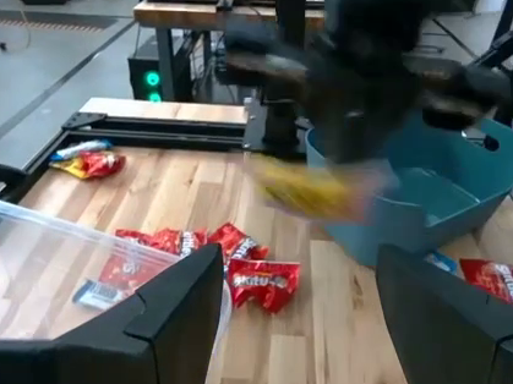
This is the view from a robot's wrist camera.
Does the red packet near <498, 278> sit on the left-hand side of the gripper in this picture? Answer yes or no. No
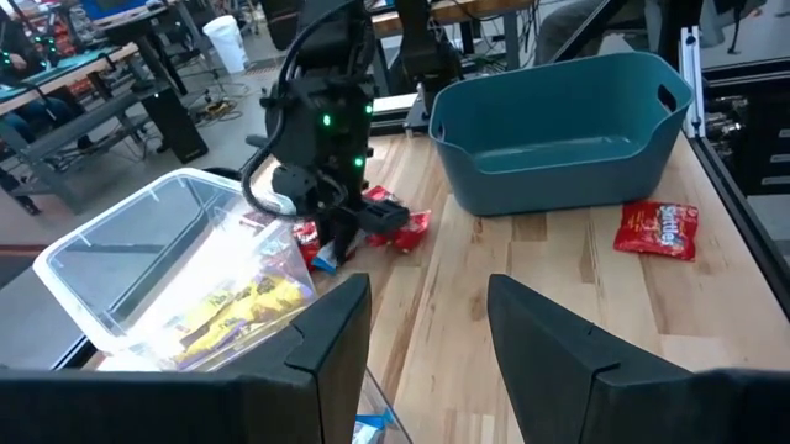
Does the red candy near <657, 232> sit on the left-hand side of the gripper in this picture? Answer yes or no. No
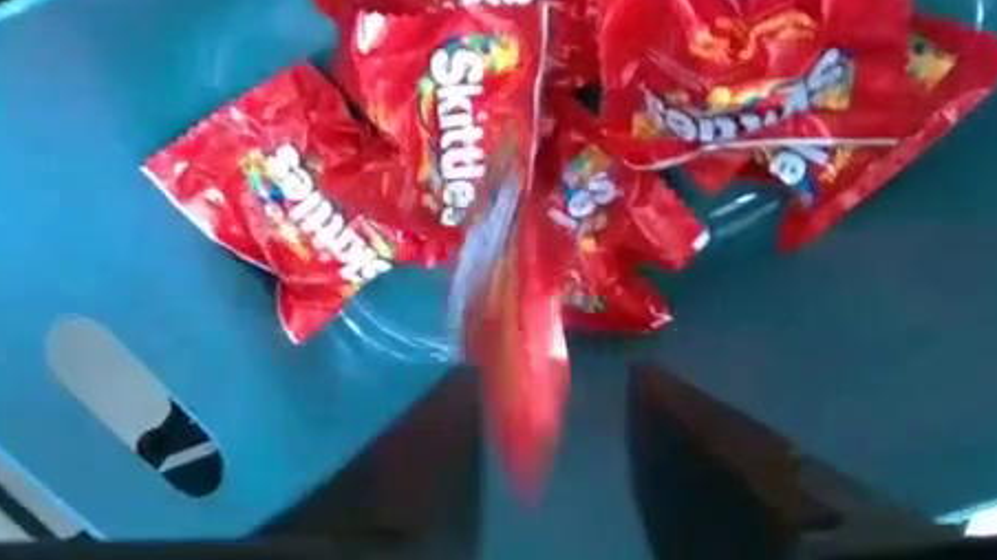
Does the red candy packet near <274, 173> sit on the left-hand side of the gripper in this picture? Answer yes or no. Yes
